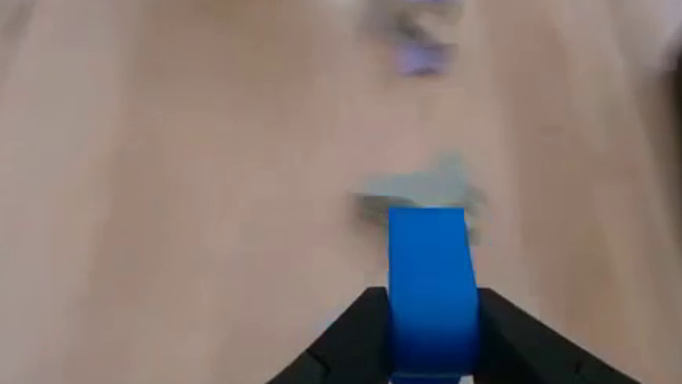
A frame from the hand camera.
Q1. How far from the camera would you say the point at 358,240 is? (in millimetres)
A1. 226 millimetres

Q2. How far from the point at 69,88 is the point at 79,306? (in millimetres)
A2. 101 millimetres

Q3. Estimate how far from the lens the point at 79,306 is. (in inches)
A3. 7.7 inches

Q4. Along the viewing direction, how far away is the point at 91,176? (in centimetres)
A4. 22.0 centimetres

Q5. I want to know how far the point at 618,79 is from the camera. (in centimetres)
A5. 30.6 centimetres

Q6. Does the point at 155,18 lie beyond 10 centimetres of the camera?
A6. Yes

